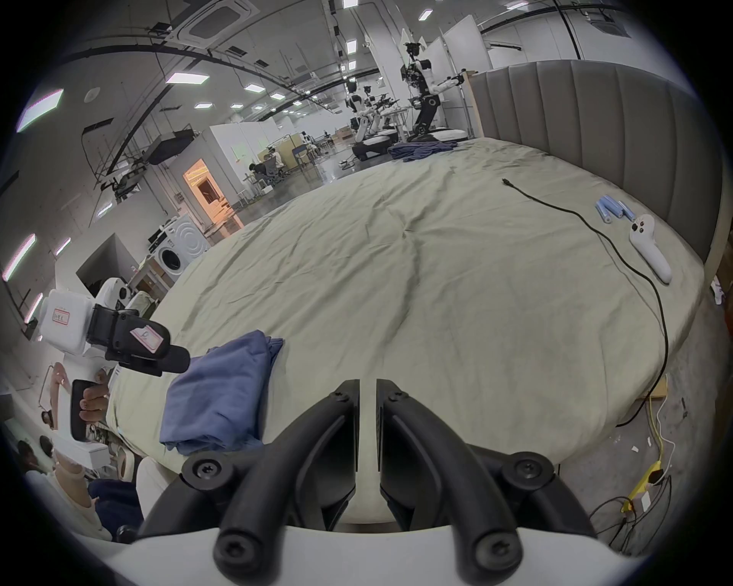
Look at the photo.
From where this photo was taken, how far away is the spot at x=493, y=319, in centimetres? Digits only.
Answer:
20.8
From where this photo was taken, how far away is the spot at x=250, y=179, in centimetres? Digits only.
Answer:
555.7
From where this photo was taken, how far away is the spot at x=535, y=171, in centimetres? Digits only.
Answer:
40.4
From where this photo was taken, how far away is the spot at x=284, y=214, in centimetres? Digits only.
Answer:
82.5
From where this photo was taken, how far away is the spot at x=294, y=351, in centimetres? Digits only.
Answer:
27.7
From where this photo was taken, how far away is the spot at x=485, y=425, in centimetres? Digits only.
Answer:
14.3
